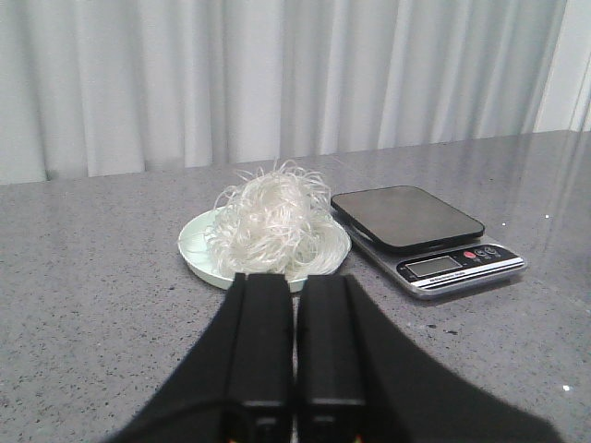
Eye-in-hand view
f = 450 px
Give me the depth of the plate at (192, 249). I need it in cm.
48.5 cm
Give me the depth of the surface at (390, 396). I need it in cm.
6.7 cm
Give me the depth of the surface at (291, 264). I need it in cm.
42.4 cm
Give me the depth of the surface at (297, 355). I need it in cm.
9.0 cm
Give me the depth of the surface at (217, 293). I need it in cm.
43.0 cm
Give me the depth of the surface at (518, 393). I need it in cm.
33.0 cm
